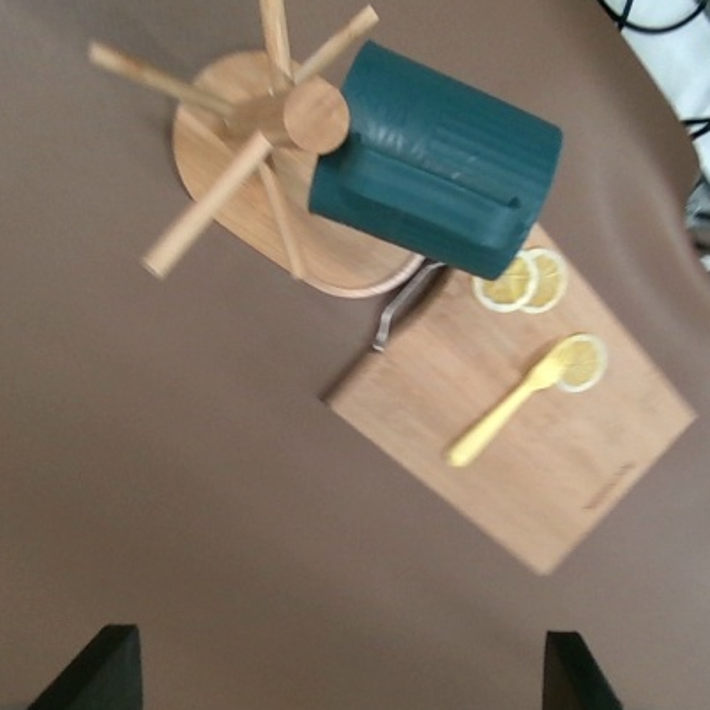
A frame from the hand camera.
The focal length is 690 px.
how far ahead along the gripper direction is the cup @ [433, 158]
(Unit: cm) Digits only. 11.4
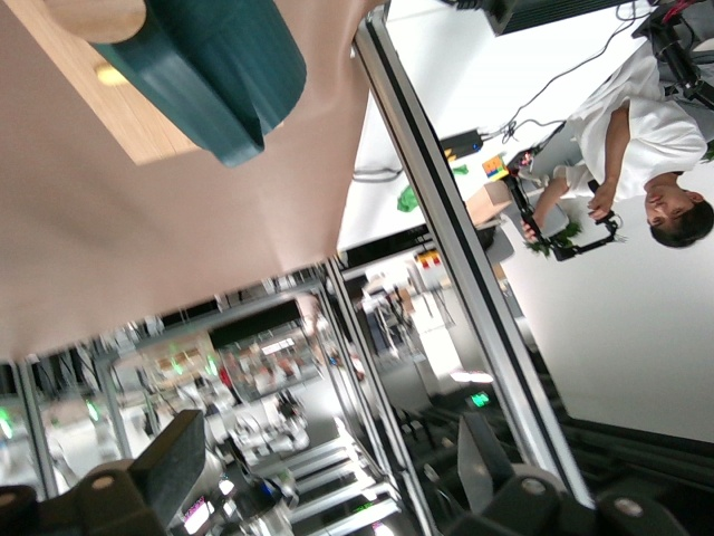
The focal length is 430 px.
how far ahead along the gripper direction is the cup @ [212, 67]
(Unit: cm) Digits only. 2.7
